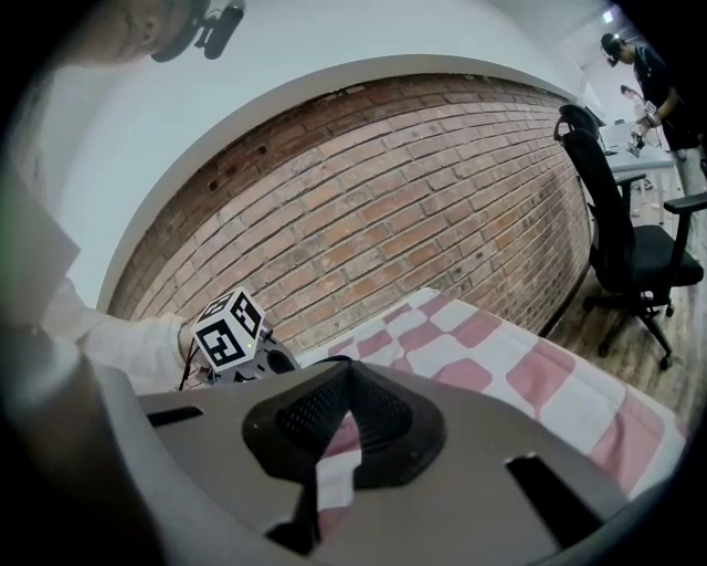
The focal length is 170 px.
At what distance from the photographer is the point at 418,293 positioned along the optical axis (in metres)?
0.476

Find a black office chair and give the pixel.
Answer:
[619, 233]

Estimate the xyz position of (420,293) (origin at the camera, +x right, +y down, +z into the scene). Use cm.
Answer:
(19.6, 3.6, 46.8)

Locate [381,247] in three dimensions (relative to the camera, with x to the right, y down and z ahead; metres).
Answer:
(0.082, -0.098, 0.472)

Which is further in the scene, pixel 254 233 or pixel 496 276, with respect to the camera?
pixel 496 276

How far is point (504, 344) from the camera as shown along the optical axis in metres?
0.184

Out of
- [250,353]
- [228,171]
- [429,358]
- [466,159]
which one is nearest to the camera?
[250,353]

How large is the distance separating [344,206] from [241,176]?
33.5 centimetres

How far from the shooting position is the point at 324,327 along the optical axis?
502 millimetres

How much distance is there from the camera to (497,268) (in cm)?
51.4

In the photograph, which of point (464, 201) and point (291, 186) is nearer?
point (291, 186)

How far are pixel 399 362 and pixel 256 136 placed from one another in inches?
28.36

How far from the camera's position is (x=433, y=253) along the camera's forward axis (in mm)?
486

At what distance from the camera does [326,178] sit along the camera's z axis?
42.8cm

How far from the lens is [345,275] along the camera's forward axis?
47.9 cm

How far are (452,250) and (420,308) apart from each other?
24.6cm

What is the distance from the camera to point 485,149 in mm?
433

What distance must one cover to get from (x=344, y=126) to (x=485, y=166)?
0.517 meters
